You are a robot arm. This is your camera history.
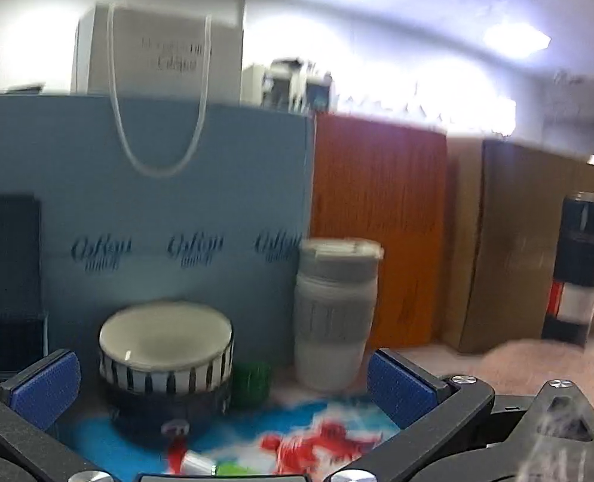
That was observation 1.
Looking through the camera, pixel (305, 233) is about 0.45 meters away.
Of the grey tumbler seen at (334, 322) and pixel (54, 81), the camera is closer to the grey tumbler seen at (334, 322).
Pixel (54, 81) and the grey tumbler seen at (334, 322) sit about 3.76 meters from each other.
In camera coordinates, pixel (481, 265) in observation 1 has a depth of 0.52 meters.
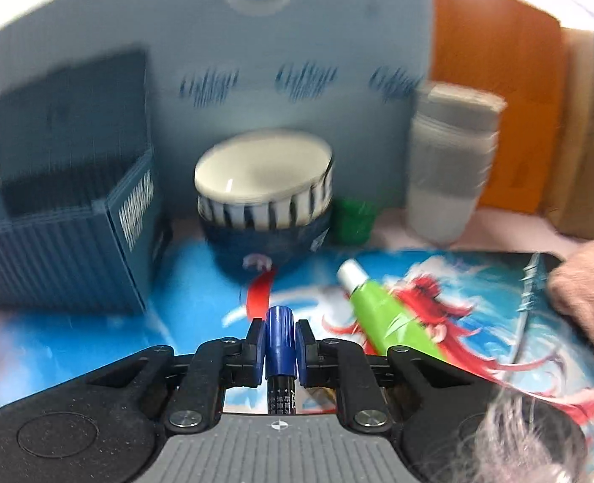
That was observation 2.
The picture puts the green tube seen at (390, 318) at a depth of 0.19 meters.
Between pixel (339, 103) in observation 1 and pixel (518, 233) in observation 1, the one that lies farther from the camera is pixel (339, 103) in observation 1.
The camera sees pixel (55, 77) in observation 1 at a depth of 3.21 meters.
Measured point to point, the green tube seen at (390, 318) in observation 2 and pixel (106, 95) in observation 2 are 0.29 meters apart.
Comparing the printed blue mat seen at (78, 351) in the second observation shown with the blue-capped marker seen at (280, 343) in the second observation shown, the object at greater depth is the printed blue mat.
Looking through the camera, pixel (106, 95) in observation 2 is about 0.22 meters away.
